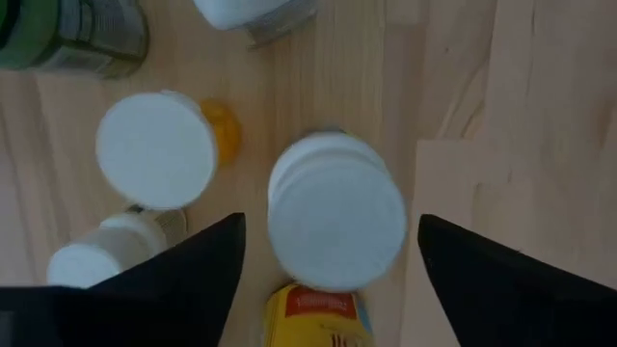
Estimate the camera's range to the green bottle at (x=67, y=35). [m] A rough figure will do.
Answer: 0.12 metres
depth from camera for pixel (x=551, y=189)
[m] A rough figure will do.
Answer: 0.24 metres
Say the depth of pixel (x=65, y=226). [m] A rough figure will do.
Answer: 0.25 metres
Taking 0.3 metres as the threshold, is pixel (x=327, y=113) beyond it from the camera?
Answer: nope
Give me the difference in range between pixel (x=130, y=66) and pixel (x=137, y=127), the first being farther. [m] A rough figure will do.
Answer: 0.05 metres
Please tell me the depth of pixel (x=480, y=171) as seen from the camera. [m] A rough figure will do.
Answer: 0.24 metres
